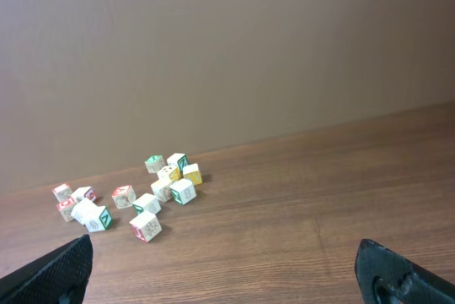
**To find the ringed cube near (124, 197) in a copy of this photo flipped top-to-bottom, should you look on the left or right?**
Left

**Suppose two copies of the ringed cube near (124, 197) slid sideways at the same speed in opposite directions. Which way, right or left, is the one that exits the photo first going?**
Left

